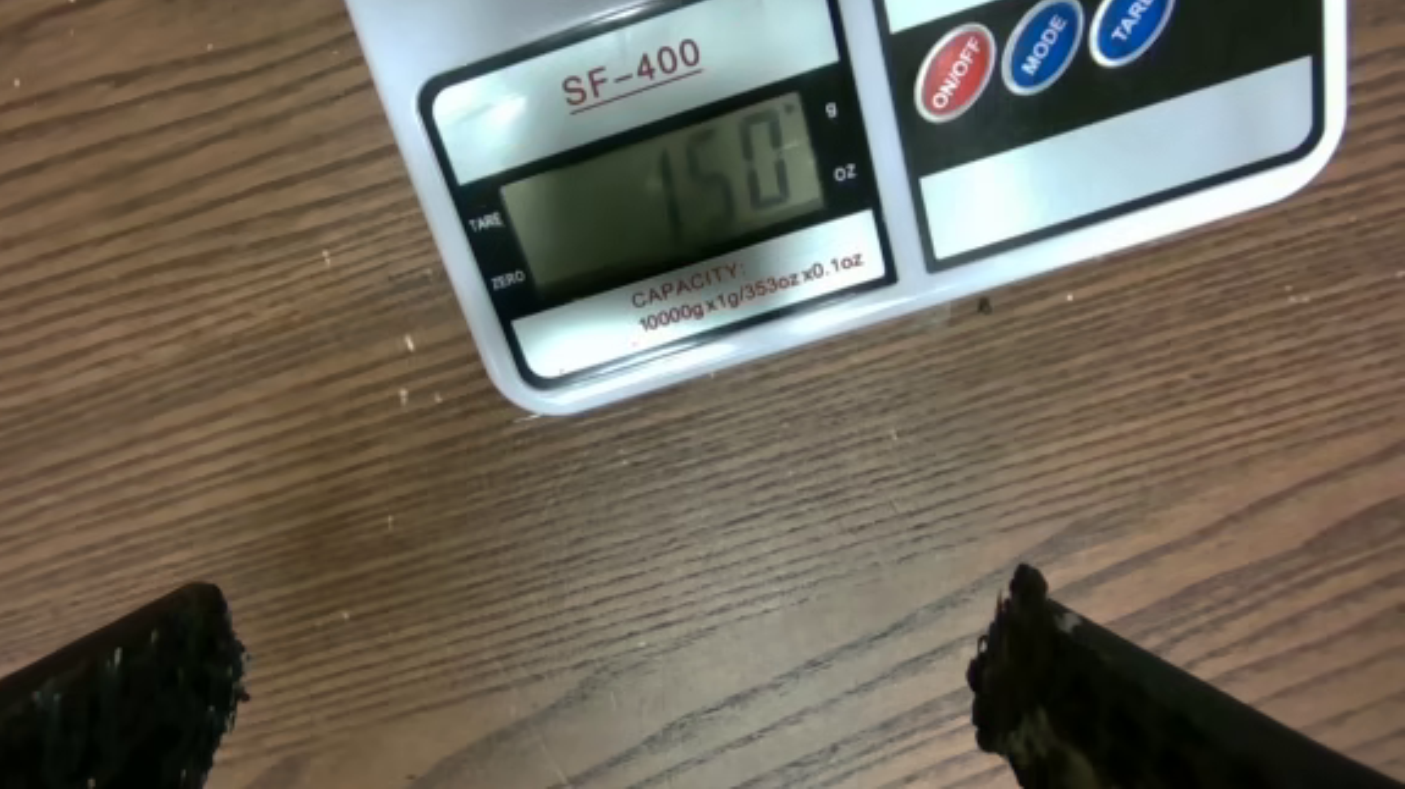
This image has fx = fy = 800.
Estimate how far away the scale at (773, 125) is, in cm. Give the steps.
Actual size ≈ 15.5 cm
Edges: (406, 161), (1325, 161)
Apparent size = 1325 - 406 = 919 px
Distance = focal length × actual size / apparent size = 800 × 15.5 / 919 = 13.5 cm
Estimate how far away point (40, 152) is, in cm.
15.1
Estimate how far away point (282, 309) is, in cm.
15.6
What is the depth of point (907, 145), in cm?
13.2
